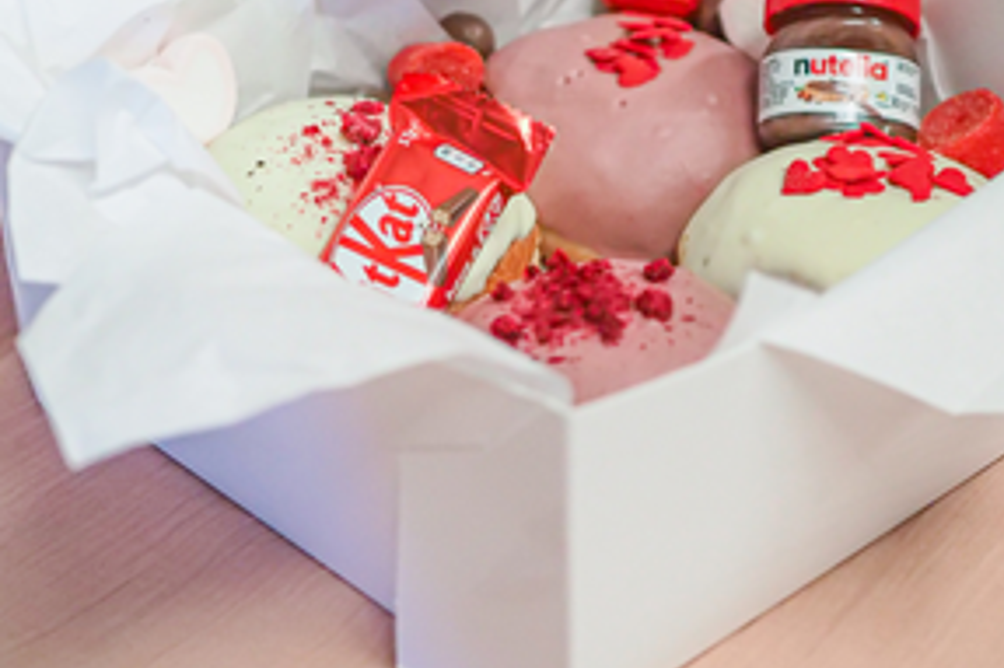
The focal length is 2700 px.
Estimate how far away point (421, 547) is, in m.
0.56
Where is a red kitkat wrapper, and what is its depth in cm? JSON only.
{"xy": [435, 190], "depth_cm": 63.7}
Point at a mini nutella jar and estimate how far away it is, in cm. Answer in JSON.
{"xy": [841, 50], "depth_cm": 66.6}
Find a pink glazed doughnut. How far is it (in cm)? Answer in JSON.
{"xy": [606, 320], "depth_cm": 59.7}
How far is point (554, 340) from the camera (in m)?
0.60
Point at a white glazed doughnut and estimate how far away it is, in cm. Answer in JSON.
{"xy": [327, 176], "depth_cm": 65.5}
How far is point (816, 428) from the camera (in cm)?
55.2
